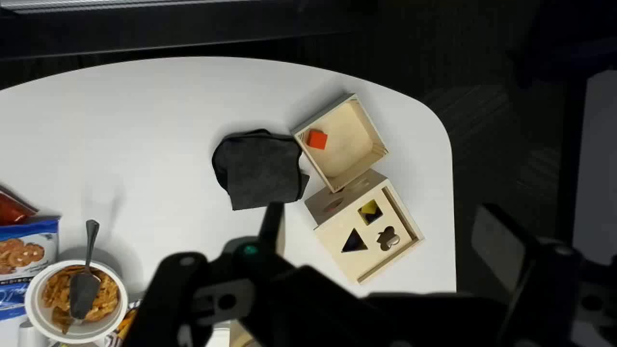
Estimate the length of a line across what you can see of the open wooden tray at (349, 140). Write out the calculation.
True size: about 13.9 cm
Edge pixels: (321, 111), (362, 173)
Size in pixels = sqrt((362 - 321)^2 + (173 - 111)^2) = 74 px
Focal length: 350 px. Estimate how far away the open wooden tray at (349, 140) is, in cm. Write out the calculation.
Distance from the camera = focal length * true size / size in pixels = 350 * 13.9 / 74 = 65.7 cm
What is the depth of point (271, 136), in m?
0.63
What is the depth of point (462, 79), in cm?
150.9
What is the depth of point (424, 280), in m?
0.80
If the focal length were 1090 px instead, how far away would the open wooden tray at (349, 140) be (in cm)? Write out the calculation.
Distance from the camera = focal length * true size / size in pixels = 1090 * 13.9 / 74 = 204.7 cm
